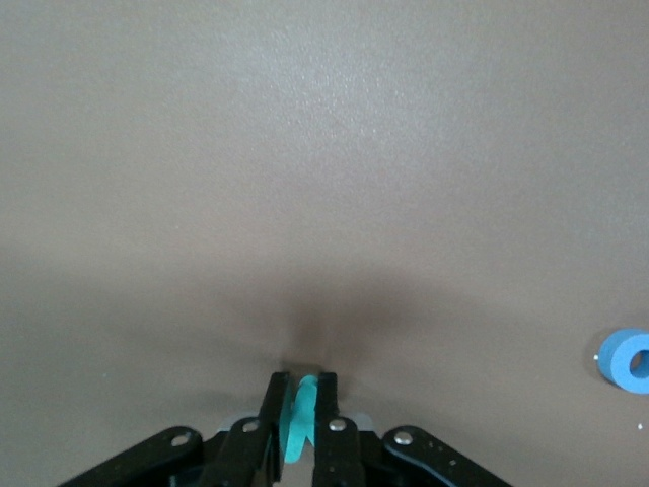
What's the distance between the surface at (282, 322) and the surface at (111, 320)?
approx. 0.070 meters
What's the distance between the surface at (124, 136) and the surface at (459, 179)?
approx. 0.130 meters
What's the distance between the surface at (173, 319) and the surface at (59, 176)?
approx. 0.071 meters
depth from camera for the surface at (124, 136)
approx. 0.150 meters
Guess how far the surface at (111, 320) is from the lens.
approx. 0.159 meters
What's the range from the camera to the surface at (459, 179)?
approx. 0.150 meters
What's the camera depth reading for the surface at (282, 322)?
approx. 0.158 meters
